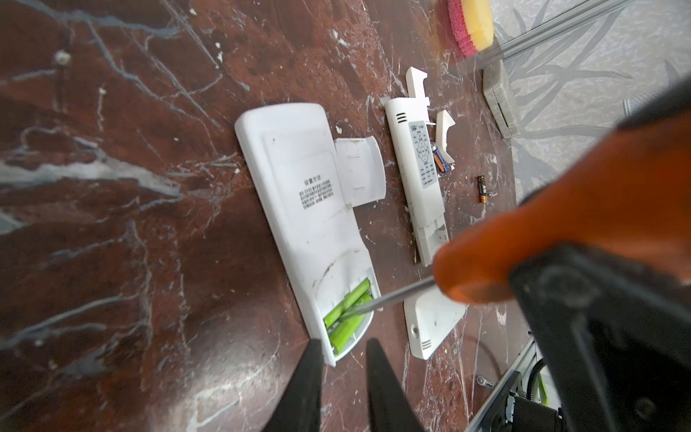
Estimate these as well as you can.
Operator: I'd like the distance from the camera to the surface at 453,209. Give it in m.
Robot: 0.326
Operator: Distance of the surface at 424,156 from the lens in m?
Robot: 0.241
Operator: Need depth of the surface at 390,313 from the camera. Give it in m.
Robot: 0.208
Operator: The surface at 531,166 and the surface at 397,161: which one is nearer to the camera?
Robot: surface at 397,161
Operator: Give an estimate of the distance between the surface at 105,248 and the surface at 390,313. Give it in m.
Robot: 0.187
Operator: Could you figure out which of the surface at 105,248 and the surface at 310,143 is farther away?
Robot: surface at 310,143
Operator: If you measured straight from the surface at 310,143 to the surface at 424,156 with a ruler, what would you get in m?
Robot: 0.139
